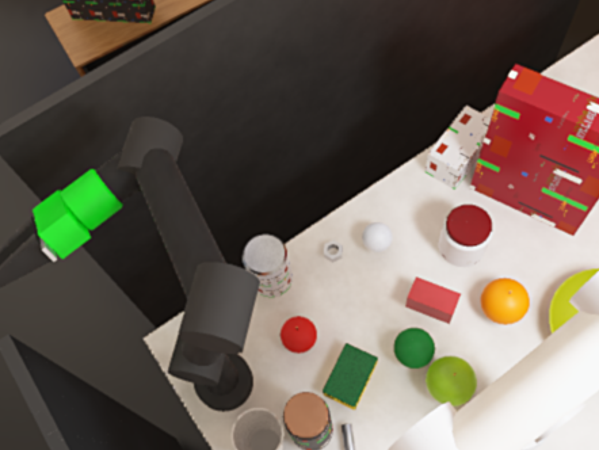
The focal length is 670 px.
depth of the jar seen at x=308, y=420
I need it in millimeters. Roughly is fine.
926
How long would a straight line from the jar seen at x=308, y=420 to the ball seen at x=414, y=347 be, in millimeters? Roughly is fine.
217
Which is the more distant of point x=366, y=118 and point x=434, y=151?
point x=366, y=118
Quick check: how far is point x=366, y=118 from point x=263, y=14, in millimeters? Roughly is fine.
530
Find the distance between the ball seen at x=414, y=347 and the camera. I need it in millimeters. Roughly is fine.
1039
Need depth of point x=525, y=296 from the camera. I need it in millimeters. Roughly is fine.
1063
